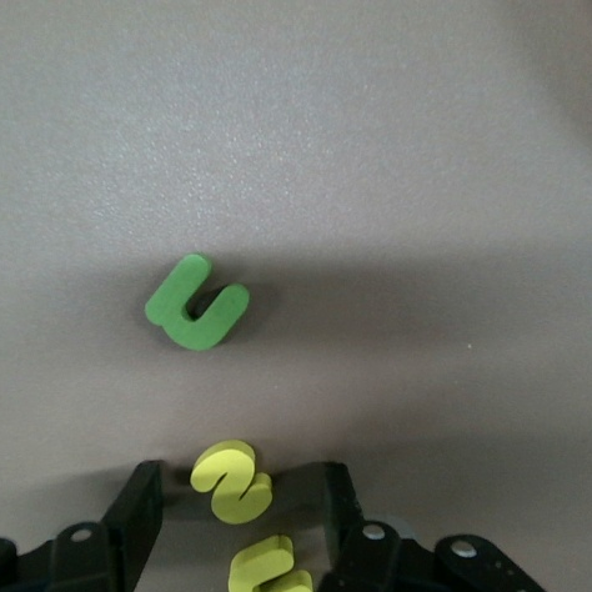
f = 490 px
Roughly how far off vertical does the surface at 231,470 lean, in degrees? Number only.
85
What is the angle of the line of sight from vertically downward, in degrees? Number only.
8
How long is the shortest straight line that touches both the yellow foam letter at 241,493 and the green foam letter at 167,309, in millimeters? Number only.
30
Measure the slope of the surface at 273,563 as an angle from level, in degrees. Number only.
2
